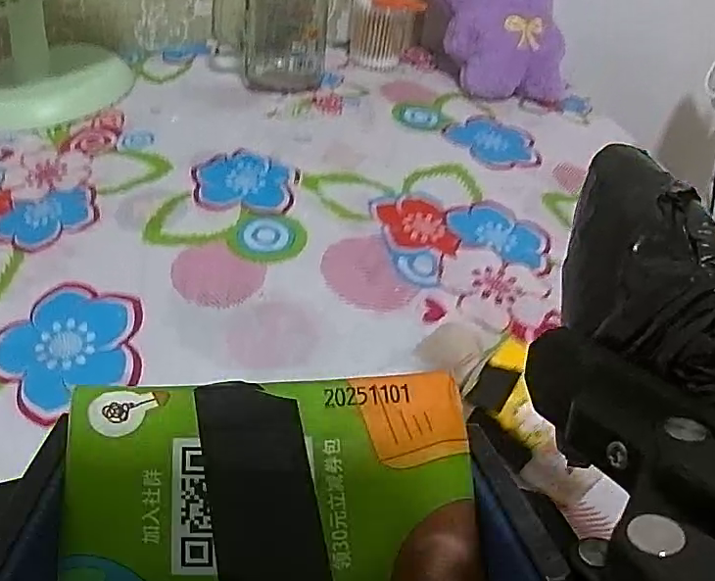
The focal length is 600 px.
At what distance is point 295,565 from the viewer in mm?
87

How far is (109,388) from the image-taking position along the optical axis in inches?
3.87

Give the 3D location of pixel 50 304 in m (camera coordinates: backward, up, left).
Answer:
(-0.294, -0.008, 0.164)

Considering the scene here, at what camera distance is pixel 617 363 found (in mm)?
102

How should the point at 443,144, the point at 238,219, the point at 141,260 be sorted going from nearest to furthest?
1. the point at 141,260
2. the point at 238,219
3. the point at 443,144

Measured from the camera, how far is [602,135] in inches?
21.42

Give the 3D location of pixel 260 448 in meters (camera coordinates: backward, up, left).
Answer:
(-0.097, -0.026, 0.016)

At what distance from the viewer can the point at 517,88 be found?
57.5cm

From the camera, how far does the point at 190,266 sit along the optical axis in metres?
0.330

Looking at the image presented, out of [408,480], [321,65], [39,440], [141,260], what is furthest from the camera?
[321,65]

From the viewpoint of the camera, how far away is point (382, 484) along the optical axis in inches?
3.84

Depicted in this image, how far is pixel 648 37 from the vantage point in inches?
28.67

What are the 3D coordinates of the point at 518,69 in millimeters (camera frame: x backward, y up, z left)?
(-549, 212, -163)

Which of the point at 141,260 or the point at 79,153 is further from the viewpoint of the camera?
the point at 79,153

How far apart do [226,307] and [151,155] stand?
17.4cm

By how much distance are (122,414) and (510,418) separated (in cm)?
18.8

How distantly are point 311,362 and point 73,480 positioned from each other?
8.03 inches

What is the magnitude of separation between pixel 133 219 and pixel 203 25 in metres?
0.338

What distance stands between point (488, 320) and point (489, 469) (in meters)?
0.233

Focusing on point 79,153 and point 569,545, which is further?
point 79,153

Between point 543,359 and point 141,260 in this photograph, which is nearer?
point 543,359

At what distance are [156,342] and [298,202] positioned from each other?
0.486ft

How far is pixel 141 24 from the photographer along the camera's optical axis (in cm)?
57.1
